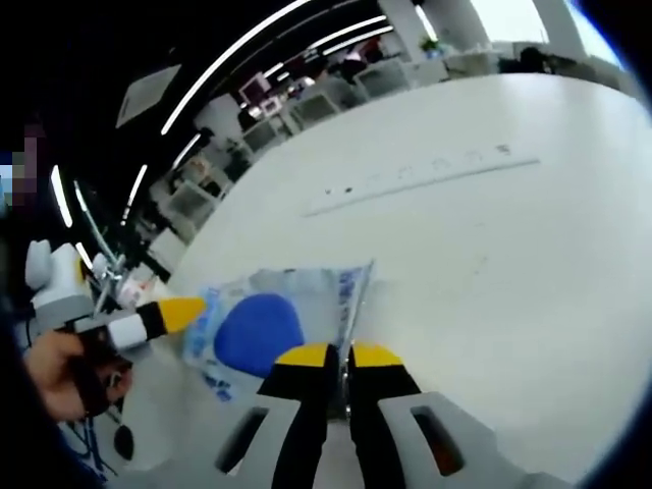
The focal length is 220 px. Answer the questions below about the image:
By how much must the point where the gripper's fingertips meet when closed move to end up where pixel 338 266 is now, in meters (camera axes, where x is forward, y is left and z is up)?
(0.059, 0.009, 0.040)

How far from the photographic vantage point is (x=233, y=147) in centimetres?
277.2

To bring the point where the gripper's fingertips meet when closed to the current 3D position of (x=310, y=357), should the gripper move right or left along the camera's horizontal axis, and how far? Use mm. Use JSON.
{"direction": "left", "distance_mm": 24}

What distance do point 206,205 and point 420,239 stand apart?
1984mm

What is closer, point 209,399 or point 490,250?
point 490,250

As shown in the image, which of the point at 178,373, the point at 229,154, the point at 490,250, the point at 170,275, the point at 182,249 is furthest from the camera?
the point at 229,154

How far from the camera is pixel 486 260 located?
0.121 metres

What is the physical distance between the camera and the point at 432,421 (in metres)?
0.047

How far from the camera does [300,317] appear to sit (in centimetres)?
14.9

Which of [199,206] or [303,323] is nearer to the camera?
[303,323]

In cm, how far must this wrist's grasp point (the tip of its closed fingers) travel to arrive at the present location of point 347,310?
1.8

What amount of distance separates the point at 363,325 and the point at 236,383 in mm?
117

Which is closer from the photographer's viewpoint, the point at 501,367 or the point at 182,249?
the point at 501,367

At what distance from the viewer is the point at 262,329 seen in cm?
15.6

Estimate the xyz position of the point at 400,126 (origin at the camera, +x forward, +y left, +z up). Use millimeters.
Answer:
(340, -119, 224)

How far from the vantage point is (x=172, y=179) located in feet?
12.644

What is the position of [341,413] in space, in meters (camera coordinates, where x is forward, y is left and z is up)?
(0.096, -0.003, -0.093)

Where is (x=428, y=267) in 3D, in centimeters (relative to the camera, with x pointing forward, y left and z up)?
(14.3, -6.5, -1.3)

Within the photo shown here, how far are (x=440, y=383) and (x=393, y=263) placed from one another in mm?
95

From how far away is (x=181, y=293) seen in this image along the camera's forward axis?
33.5cm

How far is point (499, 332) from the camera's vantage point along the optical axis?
0.291 feet

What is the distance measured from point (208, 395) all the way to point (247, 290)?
0.123 m

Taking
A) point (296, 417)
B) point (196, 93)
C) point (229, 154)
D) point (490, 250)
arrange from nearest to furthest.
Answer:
point (296, 417)
point (490, 250)
point (229, 154)
point (196, 93)

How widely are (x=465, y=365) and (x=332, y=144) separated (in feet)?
1.535

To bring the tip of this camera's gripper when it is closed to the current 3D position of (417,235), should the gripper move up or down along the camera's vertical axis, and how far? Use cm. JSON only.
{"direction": "up", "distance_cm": 6.6}

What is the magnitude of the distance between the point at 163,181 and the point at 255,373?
18.583 feet

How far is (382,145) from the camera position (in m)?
0.316
